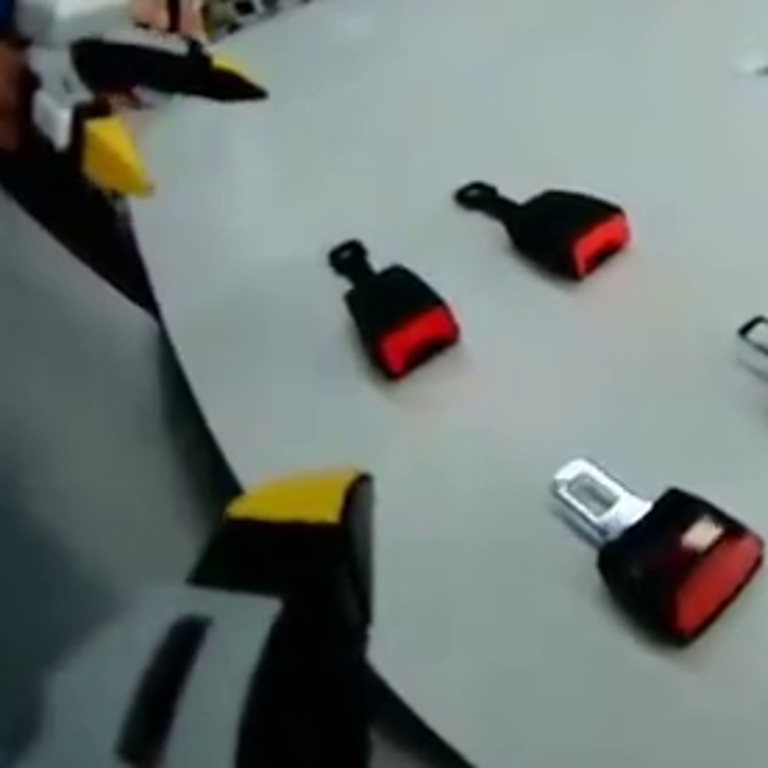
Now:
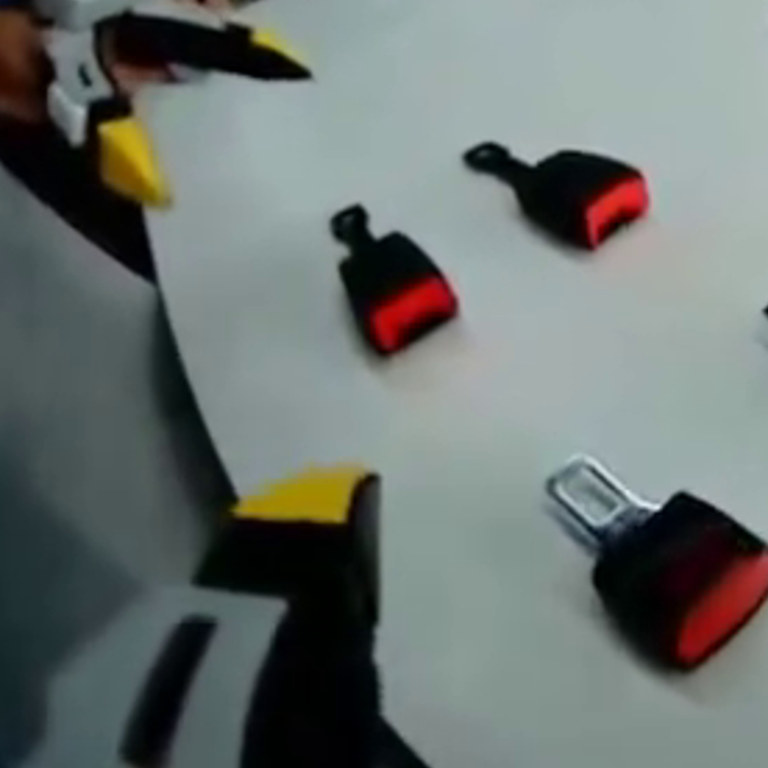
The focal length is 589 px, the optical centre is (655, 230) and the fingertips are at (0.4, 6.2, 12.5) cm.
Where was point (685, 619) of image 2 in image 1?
[680, 599]
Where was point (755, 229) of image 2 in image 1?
[727, 259]
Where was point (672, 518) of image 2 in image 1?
[664, 512]
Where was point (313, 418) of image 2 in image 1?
[326, 438]
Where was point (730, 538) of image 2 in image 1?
[716, 526]
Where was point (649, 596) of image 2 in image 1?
[646, 581]
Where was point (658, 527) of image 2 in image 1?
[652, 520]
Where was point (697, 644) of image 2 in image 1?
[691, 620]
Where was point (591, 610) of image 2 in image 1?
[594, 595]
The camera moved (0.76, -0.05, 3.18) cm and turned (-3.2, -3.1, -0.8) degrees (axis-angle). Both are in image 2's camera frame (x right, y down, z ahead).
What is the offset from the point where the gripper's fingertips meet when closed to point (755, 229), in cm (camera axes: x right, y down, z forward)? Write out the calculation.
In image 1: (727, 259)
Lens distortion: small
With the camera's turn undone = (727, 259) rotated by (3.2, 3.1, 0.8) degrees = (759, 227)
Disparity in x = 759 - 755 = 4 px, too small to triangulate
Depth by eye ≈ 32.7 cm
Right of the camera = (x - centre x) * depth / focal length = (755 - 655) * 32.7 / 589 = 5.6 cm
Down from the camera = (y - centre y) * depth / focal length = (229 - 230) * 32.7 / 589 = -0.1 cm
Offset = (right, down, depth) - fingertips = (5.6, -0.1, 32.7) - (0.4, 6.2, 12.5) = (5.2, -6.3, 20.2) cm
Between the fingers? no
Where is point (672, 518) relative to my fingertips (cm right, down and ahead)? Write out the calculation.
In image 1: (664, 512)
Lens distortion: significant, but it mostly cancels in the depth
With the camera's turn undone = (664, 512) rotated by (3.2, 3.1, 0.8) degrees = (692, 473)
Disparity in y = 473 - 518 = -45 px
Pixels from centre = 473 - 230 = 243 px
Depth = (focal length * move down - pixels from centre * move ahead) / disparity = (589 * (-0.05) - 243 * 3.18) / (-45) = (-29.45 - 772.74) / (-45) = -802.19 / (-45) = 17.8 cm
Right of the camera ≈ 0.5 cm
Down from the camera ≈ 9.5 cm
Offset = (right, down, depth) - fingertips = (0.5, 9.5, 17.8) - (0.4, 6.2, 12.5) = (0.1, 3.3, 5.3) cm
Between the fingers? no
